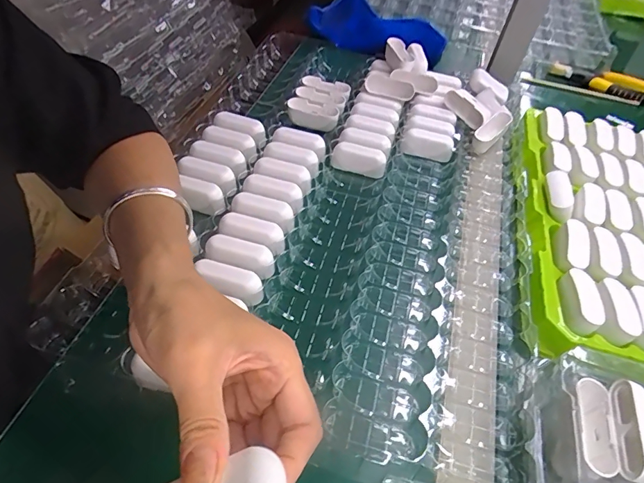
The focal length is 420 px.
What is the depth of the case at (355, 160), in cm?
49.2
